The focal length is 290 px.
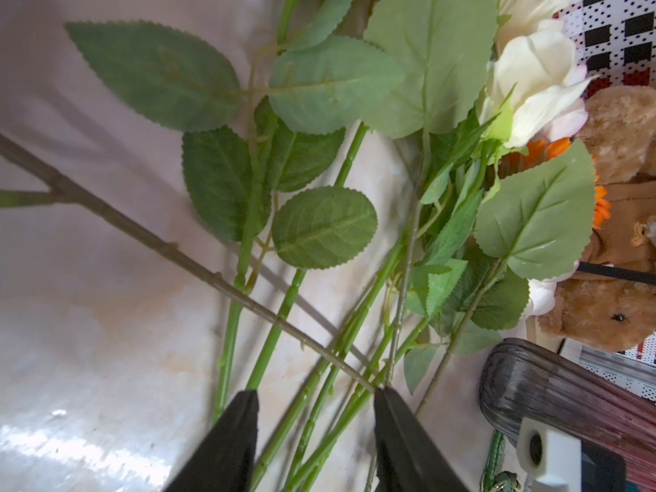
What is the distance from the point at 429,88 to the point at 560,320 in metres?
0.38

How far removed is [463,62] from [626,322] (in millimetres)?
391

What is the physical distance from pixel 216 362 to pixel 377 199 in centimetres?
12.7

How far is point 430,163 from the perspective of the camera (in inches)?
6.55

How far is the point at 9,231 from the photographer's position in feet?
0.27

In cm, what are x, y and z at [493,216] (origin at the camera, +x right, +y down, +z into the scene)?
(12.5, -2.1, 22.5)

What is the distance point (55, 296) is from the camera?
9.1cm

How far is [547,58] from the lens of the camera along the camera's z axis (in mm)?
166

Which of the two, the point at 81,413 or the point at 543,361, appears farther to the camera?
the point at 543,361

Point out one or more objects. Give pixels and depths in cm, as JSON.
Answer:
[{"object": "plush bear", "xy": [620, 165], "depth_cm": 31.3}]

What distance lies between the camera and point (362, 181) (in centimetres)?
17.7

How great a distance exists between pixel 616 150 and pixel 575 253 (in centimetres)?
17.0

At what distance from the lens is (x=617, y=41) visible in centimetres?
34.8

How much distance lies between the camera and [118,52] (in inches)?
3.64

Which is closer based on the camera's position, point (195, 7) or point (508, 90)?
point (195, 7)

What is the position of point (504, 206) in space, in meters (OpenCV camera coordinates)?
(0.130, -0.027, 0.220)

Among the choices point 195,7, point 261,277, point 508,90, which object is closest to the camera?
point 195,7

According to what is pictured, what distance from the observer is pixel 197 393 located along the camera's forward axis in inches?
5.04
